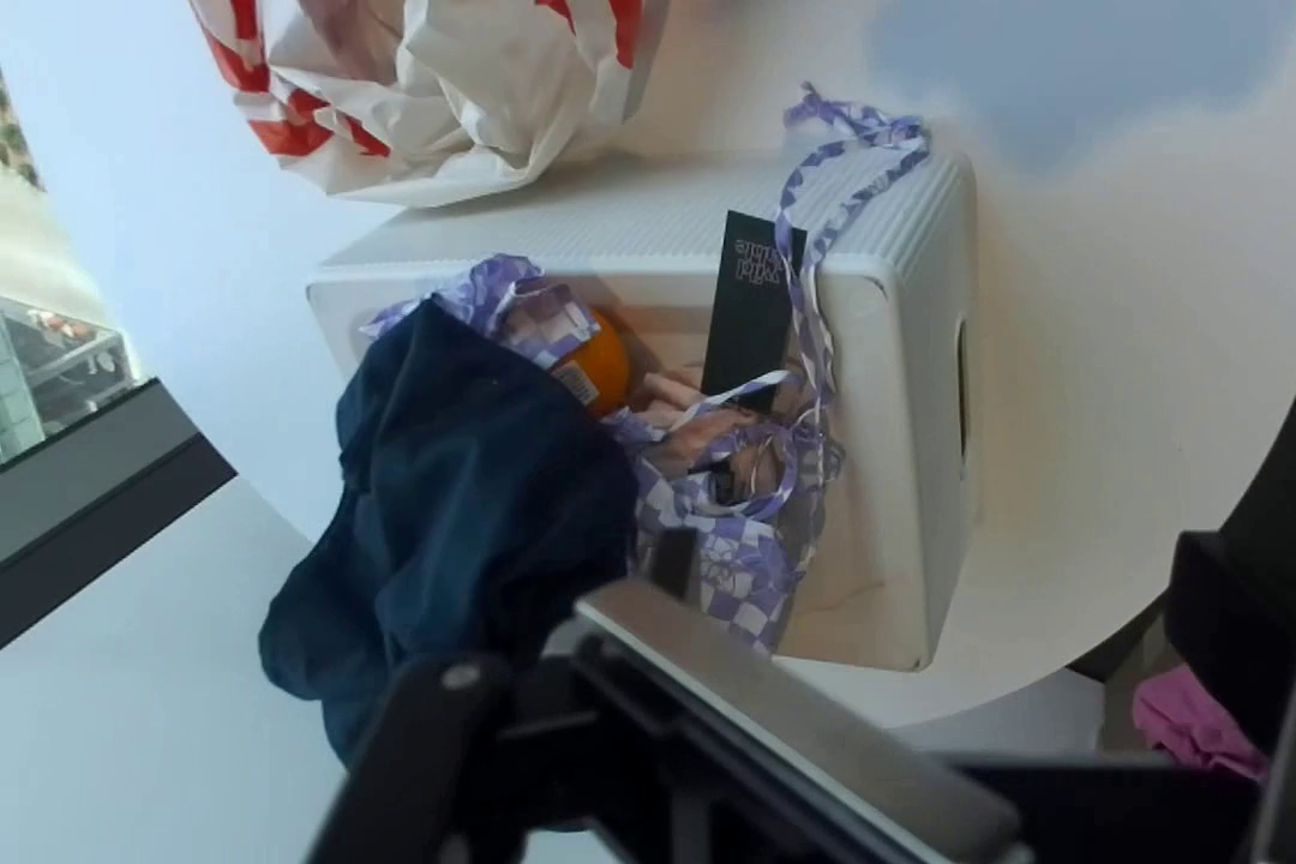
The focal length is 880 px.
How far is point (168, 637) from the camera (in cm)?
128.1
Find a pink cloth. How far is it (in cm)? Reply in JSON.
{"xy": [1199, 721], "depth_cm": 123.6}
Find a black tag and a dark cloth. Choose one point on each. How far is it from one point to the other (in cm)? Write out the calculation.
Black tag: pixel (747, 306), depth ≈ 41.9 cm
Dark cloth: pixel (480, 481), depth ≈ 35.3 cm
Offset in the image plane ≈ 13.2 cm
Depth offset = 41.9 − 35.3 = 6.6 cm
Distance = √(offset in the image plane² + depth offset²) = √(13.2² + 6.6²) = 14.8 cm
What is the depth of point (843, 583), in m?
0.510
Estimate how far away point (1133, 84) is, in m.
0.466
